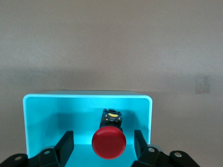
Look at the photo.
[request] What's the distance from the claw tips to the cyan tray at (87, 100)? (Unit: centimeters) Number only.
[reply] 7.2
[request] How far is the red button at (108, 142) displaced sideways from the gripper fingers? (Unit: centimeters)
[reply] right: 0.6
